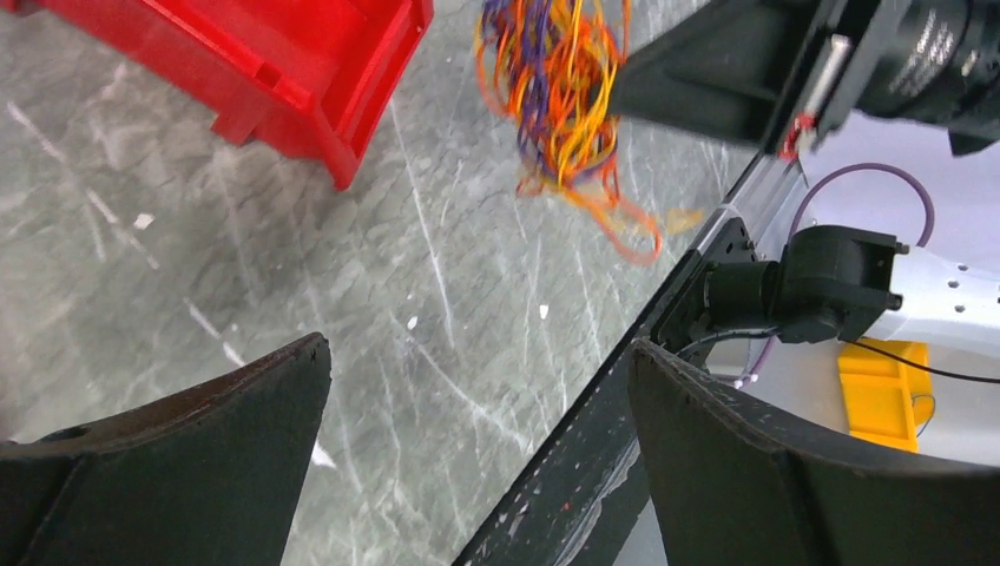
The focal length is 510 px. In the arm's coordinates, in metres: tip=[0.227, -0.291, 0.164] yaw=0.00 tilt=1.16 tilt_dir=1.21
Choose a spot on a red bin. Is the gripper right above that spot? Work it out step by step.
Red bin: pixel (324, 47)
Going straight down, the gripper lands at: (309, 349)
Error right in the picture: about -0.005 m (as if seen from straight overhead; perspective puts the point's pixel right of the landing spot)
Error up in the picture: about 0.165 m
Picture right, in the arm's axes = (cos(yaw), sin(yaw)) = (cos(0.00), sin(0.00)) = (1.000, 0.000)
Picture up, in the arm's axes = (-sin(yaw), cos(yaw)) = (0.000, 1.000)
Move = error right * picture right + error up * picture up = -0.005 * (1.000, 0.000) + 0.165 * (0.000, 1.000) = (-0.005, 0.165) m
Target = tip + move = (0.227, -0.291) + (-0.005, 0.165) = (0.222, -0.126) m
Distance to move = sqrt((-0.005)^2 + 0.165^2) = 0.165 m
Lined up (within 0.02 m)? 0.165 >= 0.02, so no
